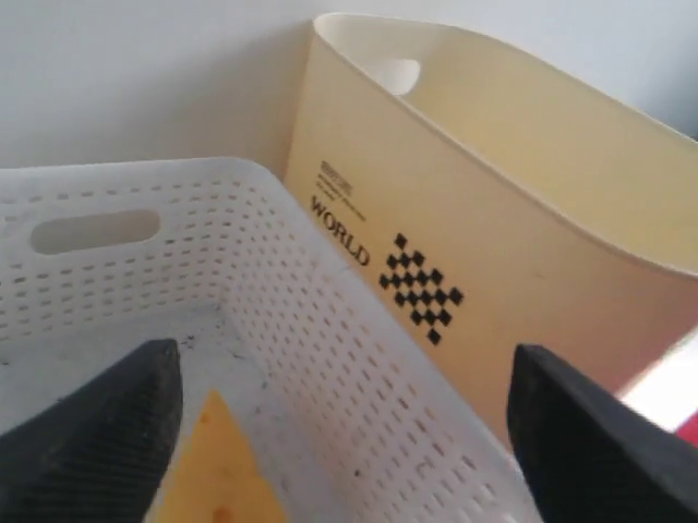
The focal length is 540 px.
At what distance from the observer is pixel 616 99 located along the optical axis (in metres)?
0.33

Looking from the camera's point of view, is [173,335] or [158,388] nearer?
[158,388]

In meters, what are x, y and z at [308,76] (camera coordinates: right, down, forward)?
(-0.020, -0.082, 0.275)

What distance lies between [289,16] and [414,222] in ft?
0.48

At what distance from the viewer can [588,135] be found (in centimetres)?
34.0

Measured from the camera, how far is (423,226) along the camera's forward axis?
23.2cm

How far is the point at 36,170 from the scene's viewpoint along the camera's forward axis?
0.22 m

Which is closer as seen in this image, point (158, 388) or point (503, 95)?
point (158, 388)

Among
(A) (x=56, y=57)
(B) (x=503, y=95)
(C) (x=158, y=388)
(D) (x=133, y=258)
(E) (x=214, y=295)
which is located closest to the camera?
(C) (x=158, y=388)

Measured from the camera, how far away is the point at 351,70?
0.816ft

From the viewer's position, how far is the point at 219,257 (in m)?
0.29

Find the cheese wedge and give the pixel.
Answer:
(224,467)

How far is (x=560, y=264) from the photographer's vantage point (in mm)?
189

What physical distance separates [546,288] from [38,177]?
0.21 meters

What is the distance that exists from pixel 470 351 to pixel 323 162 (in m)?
0.12

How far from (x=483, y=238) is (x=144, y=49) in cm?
17.8

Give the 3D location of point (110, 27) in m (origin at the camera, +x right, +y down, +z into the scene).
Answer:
(-0.104, -0.092, 0.238)

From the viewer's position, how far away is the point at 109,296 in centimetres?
26.9
